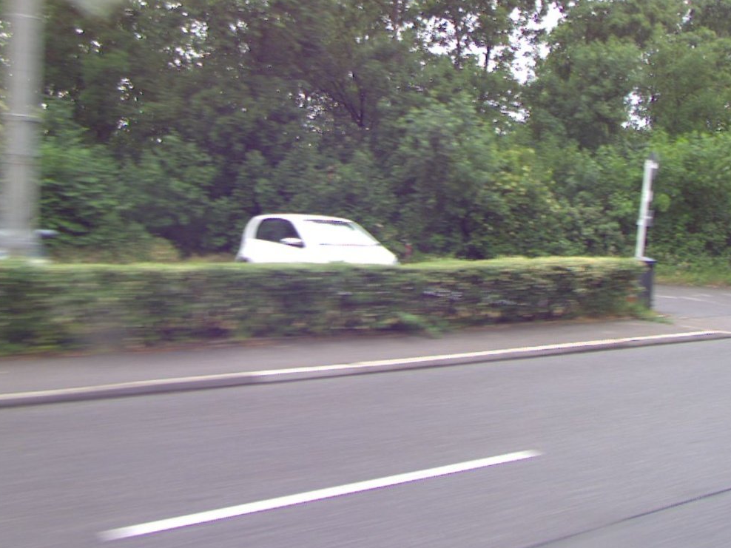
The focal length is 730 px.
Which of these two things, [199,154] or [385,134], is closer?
[199,154]

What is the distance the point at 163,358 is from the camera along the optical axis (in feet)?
26.2

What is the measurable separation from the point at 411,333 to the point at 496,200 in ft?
47.1

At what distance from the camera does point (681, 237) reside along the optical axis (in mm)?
24825

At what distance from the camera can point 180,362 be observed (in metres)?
7.56

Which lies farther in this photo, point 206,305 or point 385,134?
point 385,134

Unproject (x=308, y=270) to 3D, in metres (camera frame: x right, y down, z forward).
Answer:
(-0.75, -0.04, 9.39)

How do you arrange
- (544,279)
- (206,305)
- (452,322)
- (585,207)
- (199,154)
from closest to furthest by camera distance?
(206,305) < (452,322) < (544,279) < (199,154) < (585,207)

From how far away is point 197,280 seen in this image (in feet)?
28.8

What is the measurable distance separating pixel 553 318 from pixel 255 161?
12.7 m

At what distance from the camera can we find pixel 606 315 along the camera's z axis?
42.0ft

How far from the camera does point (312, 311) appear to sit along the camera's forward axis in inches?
375

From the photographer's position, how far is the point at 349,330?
9.84 meters

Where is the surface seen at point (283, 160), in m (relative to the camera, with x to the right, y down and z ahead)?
(-2.61, -3.42, 22.57)

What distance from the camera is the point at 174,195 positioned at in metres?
21.4

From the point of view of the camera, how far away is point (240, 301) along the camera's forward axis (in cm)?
900

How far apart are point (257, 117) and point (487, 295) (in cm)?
1379

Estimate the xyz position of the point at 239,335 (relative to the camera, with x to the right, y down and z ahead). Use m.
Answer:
(-1.57, 0.72, 8.95)

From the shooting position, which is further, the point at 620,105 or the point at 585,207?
the point at 620,105

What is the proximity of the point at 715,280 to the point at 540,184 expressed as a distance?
6.02 m

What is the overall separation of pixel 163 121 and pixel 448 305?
48.1 ft

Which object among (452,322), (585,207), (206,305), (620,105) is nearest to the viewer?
(206,305)

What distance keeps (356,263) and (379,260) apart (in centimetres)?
237
